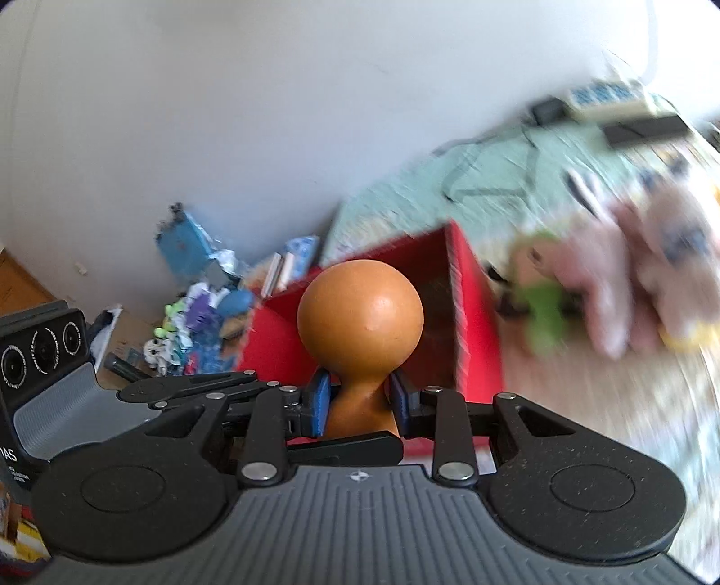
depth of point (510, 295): 290 mm
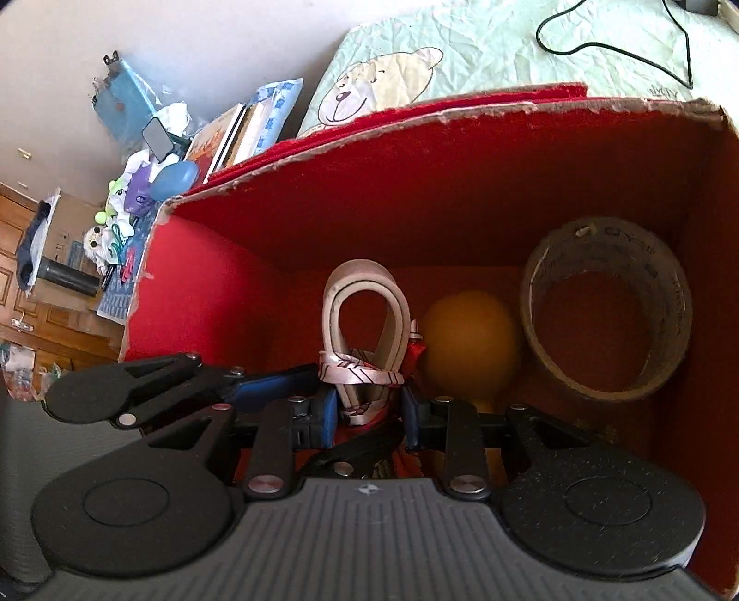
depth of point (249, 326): 265 mm
